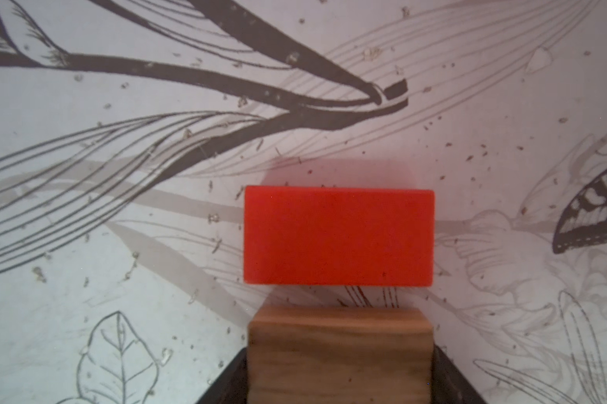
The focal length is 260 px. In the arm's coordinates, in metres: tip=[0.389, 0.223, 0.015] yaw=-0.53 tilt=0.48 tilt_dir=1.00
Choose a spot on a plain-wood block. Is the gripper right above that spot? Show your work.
Plain-wood block: at (338, 373)
Where the gripper would land: (340, 363)
Error right in the image ~ -0.001 m
Error up in the image ~ 0.004 m
Image right, in the arm's axes = (cos(yaw), sin(yaw)) = (cos(-0.53), sin(-0.53)) = (0.863, -0.506)
Image up, in the arm's axes = (-sin(yaw), cos(yaw)) = (0.506, 0.863)
Move = error right * image right + error up * image up = -0.001 * (0.863, -0.506) + 0.004 * (0.506, 0.863) = (0.001, 0.004) m
Goal = tip + move = (0.389, 0.223) + (0.001, 0.004) = (0.390, 0.227) m
Distance to move = sqrt(0.001**2 + 0.004**2) = 0.004 m
Lined up (within 0.02 m)? 0.004 < 0.02, so yes
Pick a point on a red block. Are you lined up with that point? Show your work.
Red block: at (338, 237)
Where the gripper would land: (340, 363)
Error right in the image ~ -0.001 m
Error up in the image ~ 0.043 m
Image right, in the arm's axes = (cos(yaw), sin(yaw)) = (cos(-0.53), sin(-0.53)) = (0.863, -0.506)
Image up, in the arm's axes = (-sin(yaw), cos(yaw)) = (0.506, 0.863)
Move = error right * image right + error up * image up = -0.001 * (0.863, -0.506) + 0.043 * (0.506, 0.863) = (0.021, 0.038) m
Goal = tip + move = (0.389, 0.223) + (0.021, 0.038) = (0.410, 0.261) m
Distance to move = sqrt(0.021**2 + 0.038**2) = 0.043 m
Lined up (within 0.02 m)? 0.043 >= 0.02, so no
